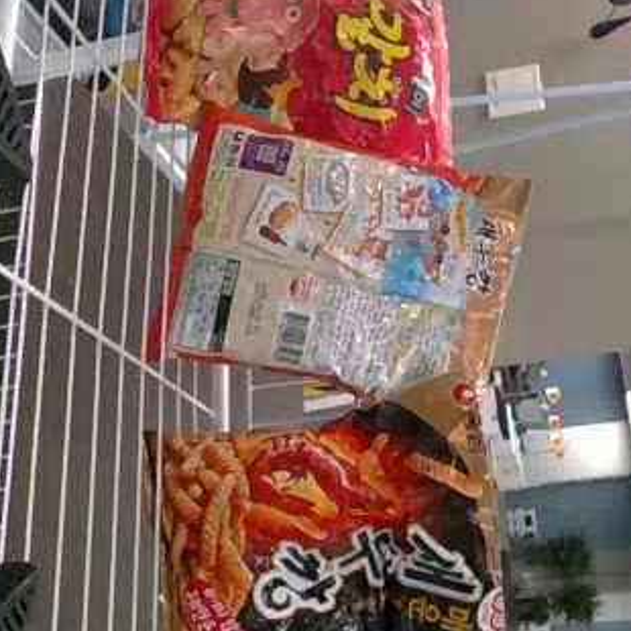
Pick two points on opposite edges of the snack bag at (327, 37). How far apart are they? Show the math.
Real size ≈ 20.5 cm
Edge pixels: (150, 9), (445, 57)
Size in pixels = sqrt((445 - 150)^2 + (57 - 9)^2) = 299 px
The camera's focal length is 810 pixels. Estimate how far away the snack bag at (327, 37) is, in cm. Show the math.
Distance = focal length * real size / size in pixels = 810 * 20.5 / 299 = 55.5 cm
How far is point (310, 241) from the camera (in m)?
0.48
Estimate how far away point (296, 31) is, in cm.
52.5
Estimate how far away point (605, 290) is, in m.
1.89
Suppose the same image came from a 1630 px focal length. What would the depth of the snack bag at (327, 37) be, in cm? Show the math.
Distance = focal length * real size / size in pixels = 1630 * 20.5 / 299 = 111.8 cm
